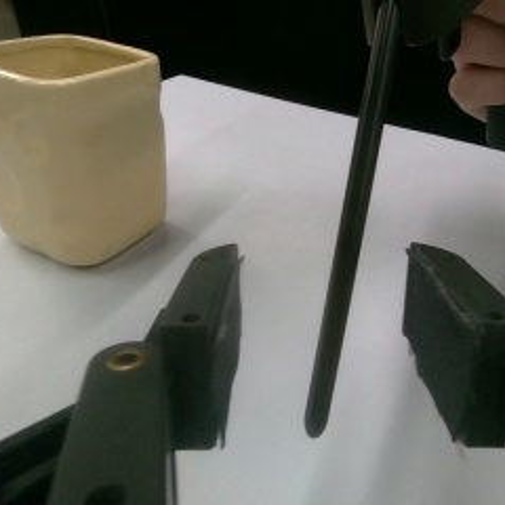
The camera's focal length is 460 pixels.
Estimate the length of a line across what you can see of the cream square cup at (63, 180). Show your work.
Physical size ≈ 13.7 cm
Opposite edges: (51, 36), (71, 264)
Size in pixels = √((71 − 51)² + (264 − 36)²) = 229 px
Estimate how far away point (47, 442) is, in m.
0.07
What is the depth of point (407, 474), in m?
0.18
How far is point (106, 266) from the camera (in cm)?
27.3
